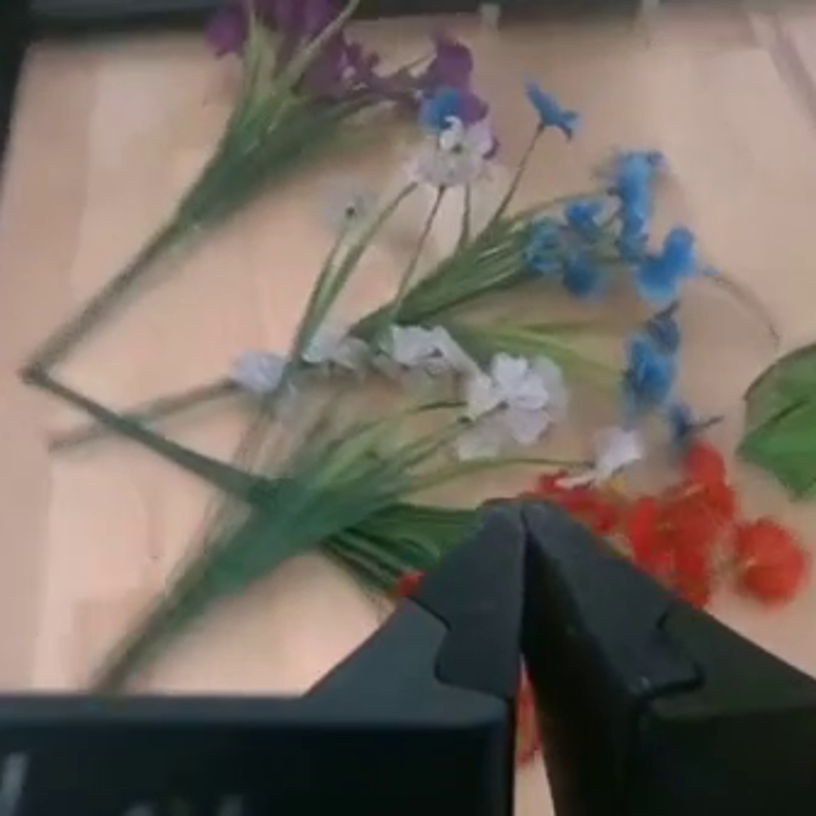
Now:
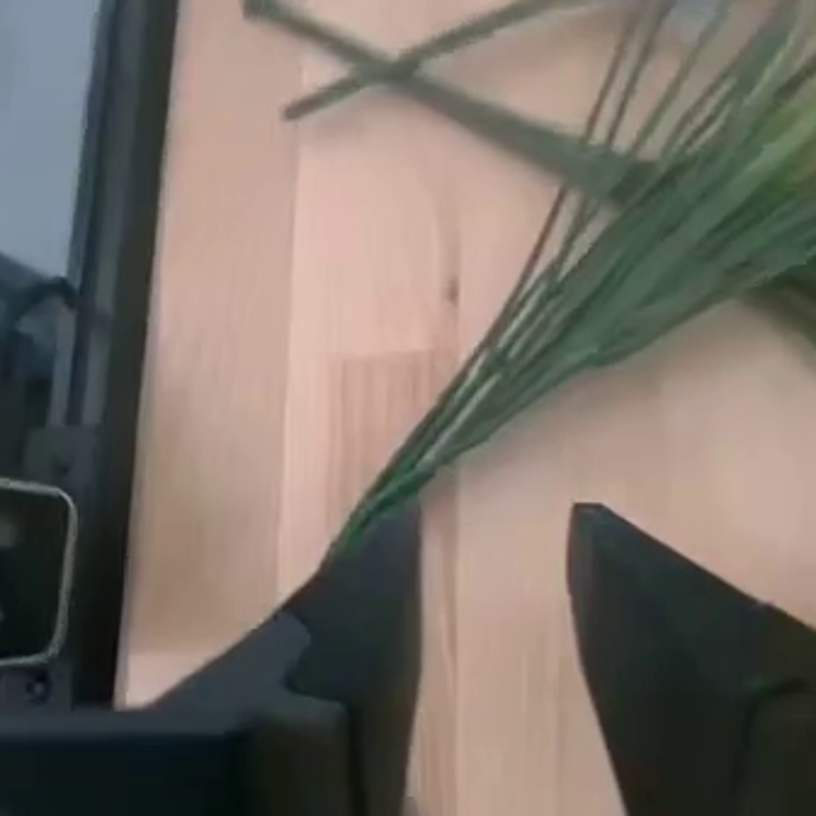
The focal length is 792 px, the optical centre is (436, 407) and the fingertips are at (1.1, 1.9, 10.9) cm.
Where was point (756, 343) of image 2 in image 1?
[320, 573]
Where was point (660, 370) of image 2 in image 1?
[274, 590]
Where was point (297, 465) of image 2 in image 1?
[45, 672]
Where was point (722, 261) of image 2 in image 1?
[301, 530]
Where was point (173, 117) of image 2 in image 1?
out of view
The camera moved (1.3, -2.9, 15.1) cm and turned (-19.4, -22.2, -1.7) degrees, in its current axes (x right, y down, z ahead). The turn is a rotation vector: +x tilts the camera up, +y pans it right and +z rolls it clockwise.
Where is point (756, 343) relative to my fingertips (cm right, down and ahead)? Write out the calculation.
Match in image 1: (320, 573)
Lens distortion: small
Corrected for the turn = (320, 573) rotated by (19.4, 22.2, 1.7) degrees = (633, 300)
Shift in x = 633 − 756 = -123 px
Pixels from centre = 633 − 436 = 197 px
Depth = (focal length × move right − pixels from centre × move ahead) / shift = (792 × 1.3 − 197 × 15.1) / (-123) = (1029.6 − 2974.7) / (-123) = -1945.1 / (-123) = 15.8 cm
Right of the camera = (x − centre x) × depth / focal length = (756 − 436) × 15.8 / 792 = 6.4 cm
Down from the camera = (y − centre y) × depth / focal length = (343 − 407) × 15.8 / 792 = -1.3 cm
From the fingertips = (right, down, depth) − fingertips = (6.4, -1.3, 15.8) − (1.1, 1.9, 10.9) = (5.3, -3.2, 4.9) cm
Between the fingers? no
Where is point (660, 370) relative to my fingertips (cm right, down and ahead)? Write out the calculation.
Match in image 1: (274, 590)
Lens distortion: small
Corrected for the turn = (274, 590) rotated by (19.4, 22.2, 1.7) degrees = (587, 315)
Shift in x = 587 − 660 = -73 px
Pixels from centre = 587 − 436 = 151 px
Depth = (focal length × move right − pixels from centre × move ahead) / shift = (792 × 1.3 − 151 × 15.1) / (-73) = (1029.6 − 2280.1) / (-73) = -1250.5 / (-73) = 17.1 cm
Right of the camera = (x − centre x) × depth / focal length = (660 − 436) × 17.1 / 792 = 4.8 cm
Down from the camera = (y − centre y) × depth / focal length = (370 − 407) × 17.1 / 792 = -0.8 cm
From the fingertips = (right, down, depth) − fingertips = (4.8, -0.8, 17.1) − (1.1, 1.9, 10.9) = (3.7, -2.7, 6.2) cm
Between the fingers? no
